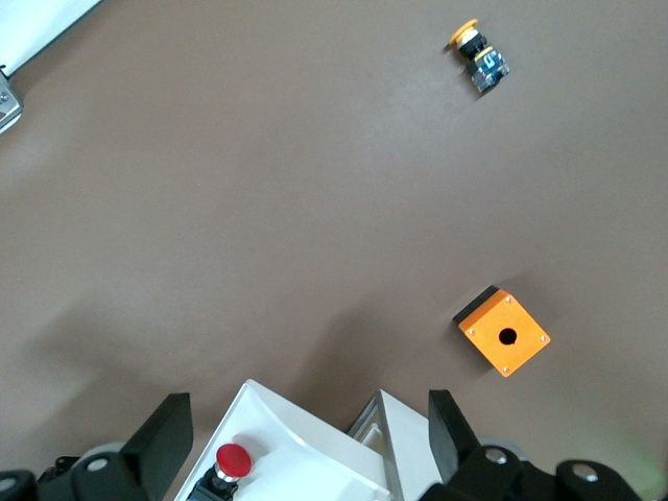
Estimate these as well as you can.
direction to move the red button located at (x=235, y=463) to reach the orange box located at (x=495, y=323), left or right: right
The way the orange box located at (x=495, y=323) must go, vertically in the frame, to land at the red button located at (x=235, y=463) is down.
